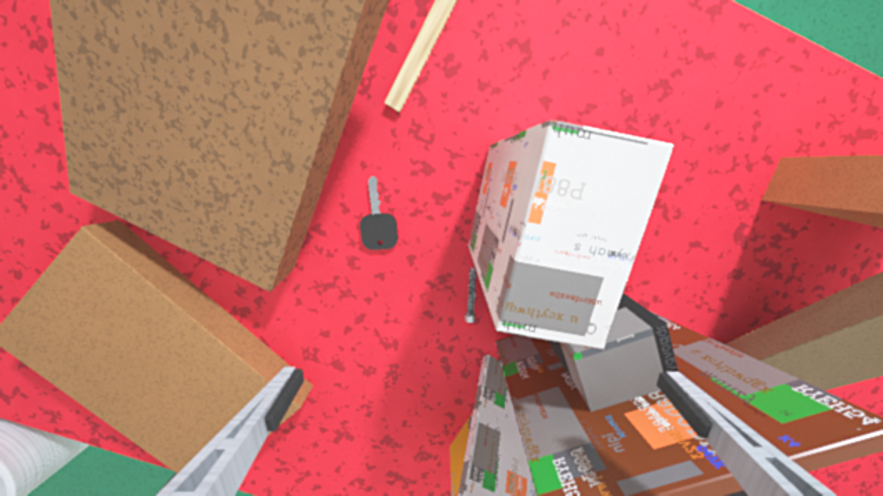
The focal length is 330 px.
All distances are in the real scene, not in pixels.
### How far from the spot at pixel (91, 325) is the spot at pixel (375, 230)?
around 0.214 meters

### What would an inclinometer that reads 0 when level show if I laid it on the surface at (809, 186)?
around 90 degrees

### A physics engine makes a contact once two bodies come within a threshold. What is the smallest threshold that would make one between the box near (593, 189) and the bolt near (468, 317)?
around 0.015 meters

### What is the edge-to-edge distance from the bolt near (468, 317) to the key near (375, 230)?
around 0.058 meters

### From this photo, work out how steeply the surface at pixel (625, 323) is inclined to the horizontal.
around 90 degrees

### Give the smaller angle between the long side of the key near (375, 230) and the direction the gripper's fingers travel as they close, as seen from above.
around 86 degrees

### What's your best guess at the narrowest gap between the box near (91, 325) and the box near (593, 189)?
around 0.178 meters

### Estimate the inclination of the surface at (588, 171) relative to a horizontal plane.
around 0 degrees

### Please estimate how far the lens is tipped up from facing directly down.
around 14 degrees

